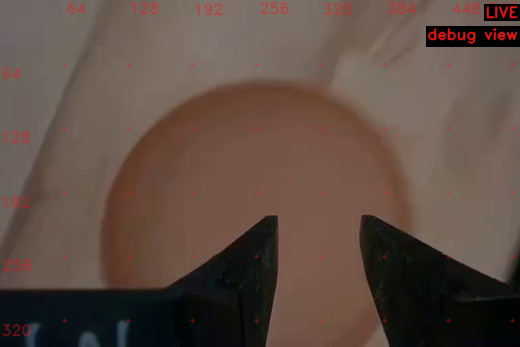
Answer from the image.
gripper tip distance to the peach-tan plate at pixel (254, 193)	10.4 centimeters.
